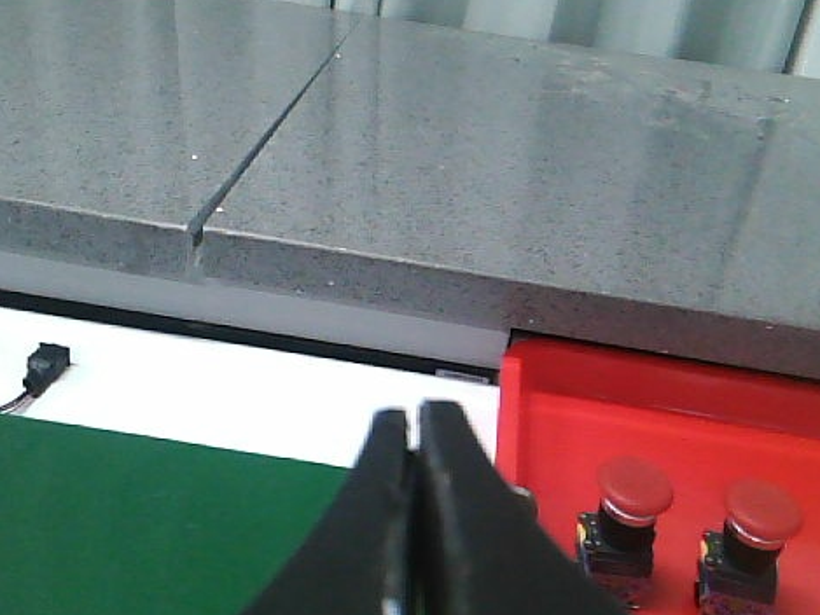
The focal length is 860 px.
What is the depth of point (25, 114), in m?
0.72
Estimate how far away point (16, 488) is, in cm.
39.4
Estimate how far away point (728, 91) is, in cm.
104.2
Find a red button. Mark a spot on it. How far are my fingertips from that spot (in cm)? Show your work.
Where the fingertips would meet: at (433, 472), depth ≈ 11.7 cm
Red button: at (635, 488), depth ≈ 42.8 cm
Forward = object depth − fingertip depth = 42.8 − 11.7 = 31.1 cm
Right of the fingertips ≈ 10.8 cm
Down from the fingertips ≈ 9.3 cm
Total distance = √(forward² + right² + down²) = √(31.1² + 10.8² + 9.3²) = 34.2 cm
